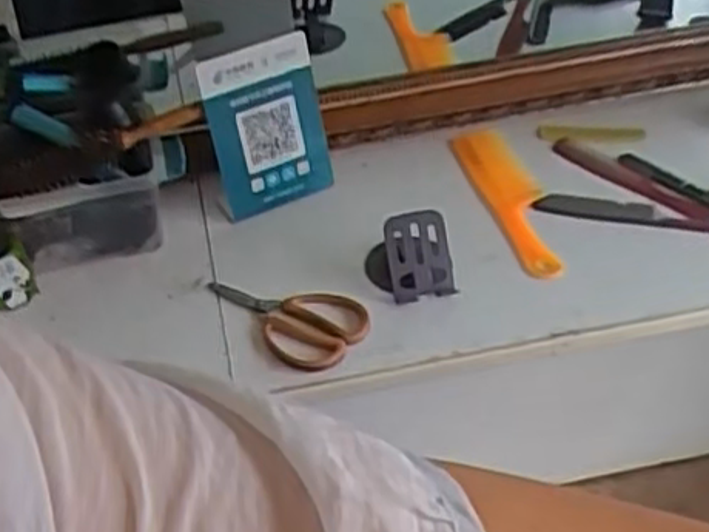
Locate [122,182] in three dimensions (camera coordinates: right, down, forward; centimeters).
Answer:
(-21.5, -7.7, 87.1)

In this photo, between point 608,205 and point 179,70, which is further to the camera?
point 179,70

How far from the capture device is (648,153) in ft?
3.452

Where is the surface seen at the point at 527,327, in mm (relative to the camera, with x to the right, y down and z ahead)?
(164, 58, 907)

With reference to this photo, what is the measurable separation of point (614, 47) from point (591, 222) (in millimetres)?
197

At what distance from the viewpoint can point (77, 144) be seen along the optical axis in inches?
35.39

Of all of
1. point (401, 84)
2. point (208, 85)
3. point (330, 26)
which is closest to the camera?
point (208, 85)

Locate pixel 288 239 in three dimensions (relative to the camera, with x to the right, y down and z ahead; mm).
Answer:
(-64, -26, 929)

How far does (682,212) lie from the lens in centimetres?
94.7

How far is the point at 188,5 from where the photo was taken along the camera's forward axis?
0.999 m

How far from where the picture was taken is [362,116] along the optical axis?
102.2 centimetres

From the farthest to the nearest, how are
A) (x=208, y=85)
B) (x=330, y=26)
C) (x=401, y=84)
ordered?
1. (x=330, y=26)
2. (x=401, y=84)
3. (x=208, y=85)

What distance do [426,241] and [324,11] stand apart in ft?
1.507

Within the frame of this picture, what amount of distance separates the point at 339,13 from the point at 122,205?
0.469m

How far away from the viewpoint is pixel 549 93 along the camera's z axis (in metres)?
1.040

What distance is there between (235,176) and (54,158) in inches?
6.97

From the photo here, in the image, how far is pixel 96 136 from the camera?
888 millimetres

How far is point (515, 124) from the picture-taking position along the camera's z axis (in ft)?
3.377

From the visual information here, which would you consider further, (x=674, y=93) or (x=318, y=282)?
(x=674, y=93)

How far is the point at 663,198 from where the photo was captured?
3.148 feet

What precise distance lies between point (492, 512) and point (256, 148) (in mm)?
727

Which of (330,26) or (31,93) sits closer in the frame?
(31,93)

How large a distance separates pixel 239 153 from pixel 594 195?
0.364 meters
